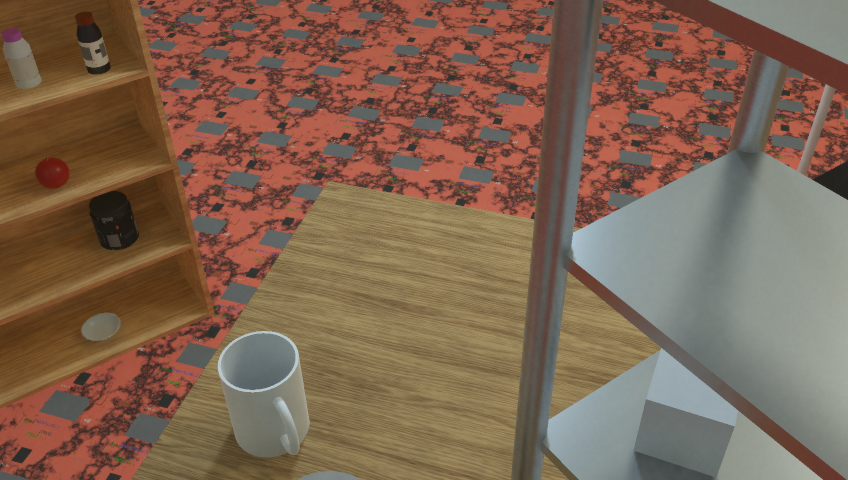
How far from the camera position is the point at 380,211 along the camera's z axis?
4.041 feet

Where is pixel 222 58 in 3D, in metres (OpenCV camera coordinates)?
(-0.693, -0.625, 2.982)

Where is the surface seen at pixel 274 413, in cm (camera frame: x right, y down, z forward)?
(-15.1, 17.6, 87.8)

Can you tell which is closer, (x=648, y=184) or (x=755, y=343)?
(x=755, y=343)

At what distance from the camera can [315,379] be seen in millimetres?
1001

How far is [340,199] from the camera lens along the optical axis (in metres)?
1.25

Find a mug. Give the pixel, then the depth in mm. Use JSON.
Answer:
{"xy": [266, 405], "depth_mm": 866}

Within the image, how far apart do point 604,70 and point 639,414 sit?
2.47 metres

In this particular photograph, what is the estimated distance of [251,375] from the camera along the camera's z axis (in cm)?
94.5

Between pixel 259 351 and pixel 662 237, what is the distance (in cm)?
57.8

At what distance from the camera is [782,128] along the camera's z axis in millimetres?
2613

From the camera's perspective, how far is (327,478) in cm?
87.3

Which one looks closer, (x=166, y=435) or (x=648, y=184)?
(x=166, y=435)

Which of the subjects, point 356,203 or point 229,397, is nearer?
point 229,397

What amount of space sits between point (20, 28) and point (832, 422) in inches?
64.47

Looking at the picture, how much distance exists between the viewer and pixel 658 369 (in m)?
0.52

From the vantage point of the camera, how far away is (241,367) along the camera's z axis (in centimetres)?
92.7

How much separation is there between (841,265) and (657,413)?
0.14 m
